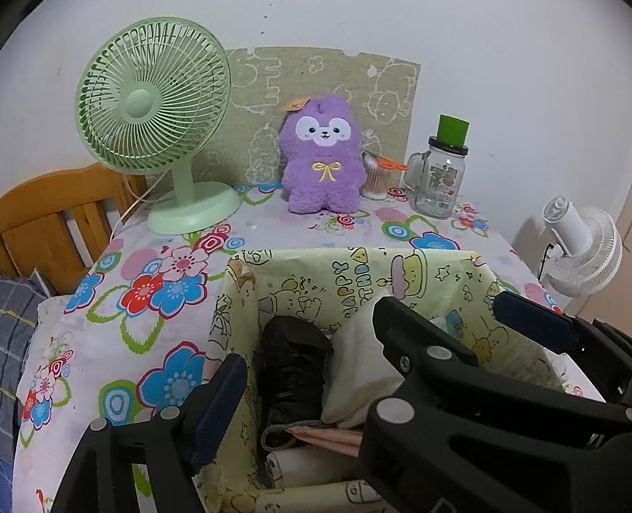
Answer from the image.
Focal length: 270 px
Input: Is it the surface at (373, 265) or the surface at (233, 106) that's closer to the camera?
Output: the surface at (373, 265)
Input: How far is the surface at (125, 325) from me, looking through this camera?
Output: 24.0 cm
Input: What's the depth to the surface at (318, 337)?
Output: 19.8 cm
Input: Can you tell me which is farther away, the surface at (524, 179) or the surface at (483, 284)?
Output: the surface at (524, 179)
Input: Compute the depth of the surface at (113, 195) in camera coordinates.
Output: 46.6 cm
